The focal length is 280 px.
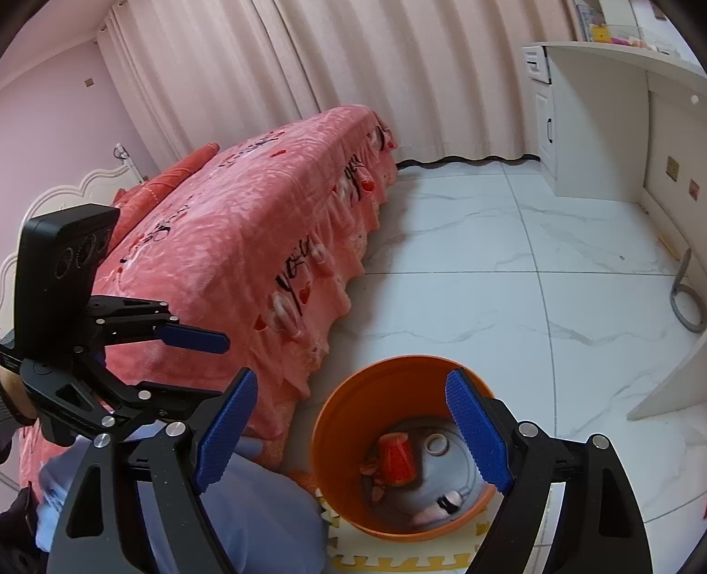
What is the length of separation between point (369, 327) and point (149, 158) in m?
2.59

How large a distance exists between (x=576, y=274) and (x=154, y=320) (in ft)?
3.41

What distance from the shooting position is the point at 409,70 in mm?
1153

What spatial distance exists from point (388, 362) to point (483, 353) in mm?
457

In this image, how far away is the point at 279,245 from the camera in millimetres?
569

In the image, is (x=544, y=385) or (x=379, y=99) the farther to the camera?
(x=379, y=99)

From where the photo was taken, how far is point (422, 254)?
3.331 ft

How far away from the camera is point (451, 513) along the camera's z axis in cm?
34.5

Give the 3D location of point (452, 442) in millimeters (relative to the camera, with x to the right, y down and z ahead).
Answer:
(189, 290, 453)

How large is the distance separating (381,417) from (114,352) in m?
0.43

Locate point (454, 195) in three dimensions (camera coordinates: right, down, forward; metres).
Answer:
(0.480, -0.438, 1.246)

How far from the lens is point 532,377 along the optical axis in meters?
0.57

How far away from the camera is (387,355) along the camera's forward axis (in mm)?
762

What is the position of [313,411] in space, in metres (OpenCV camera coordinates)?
(-0.105, 0.330, 0.698)

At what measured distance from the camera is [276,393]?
1.788 feet

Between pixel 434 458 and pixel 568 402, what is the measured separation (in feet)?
1.20

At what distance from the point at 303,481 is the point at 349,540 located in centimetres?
18.9

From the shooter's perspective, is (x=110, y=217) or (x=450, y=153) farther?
(x=450, y=153)

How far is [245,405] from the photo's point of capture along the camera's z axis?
0.337 feet

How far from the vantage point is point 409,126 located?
1.42 m

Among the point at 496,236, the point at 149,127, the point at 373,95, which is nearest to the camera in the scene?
the point at 496,236

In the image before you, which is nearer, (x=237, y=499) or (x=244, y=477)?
(x=237, y=499)

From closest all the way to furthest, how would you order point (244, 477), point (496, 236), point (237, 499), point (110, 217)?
point (110, 217) → point (237, 499) → point (244, 477) → point (496, 236)
